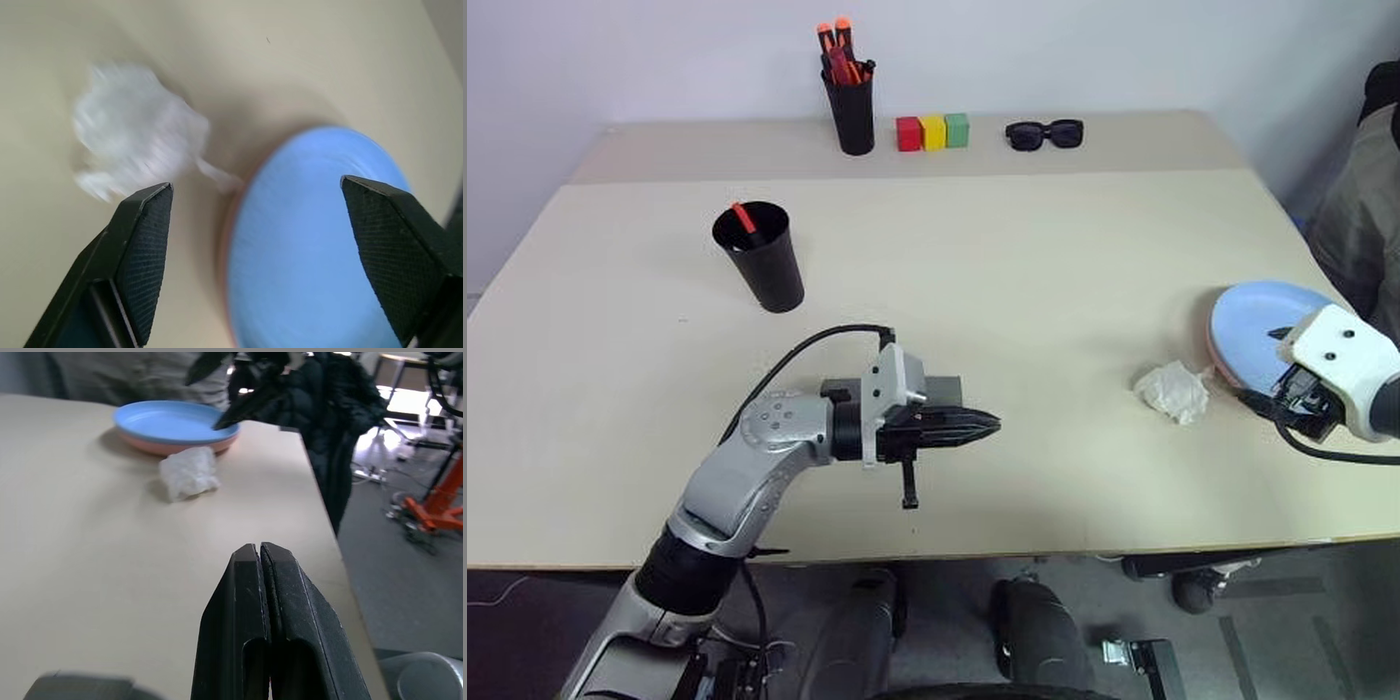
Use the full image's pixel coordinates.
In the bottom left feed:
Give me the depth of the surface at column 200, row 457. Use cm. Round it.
31 cm

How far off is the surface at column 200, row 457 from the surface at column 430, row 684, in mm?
334 mm

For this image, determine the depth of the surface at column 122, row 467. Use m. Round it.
0.35 m

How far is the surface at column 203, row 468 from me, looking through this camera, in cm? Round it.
31 cm

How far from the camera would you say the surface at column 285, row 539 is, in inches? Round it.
11 in

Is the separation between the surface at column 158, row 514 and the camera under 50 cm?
yes

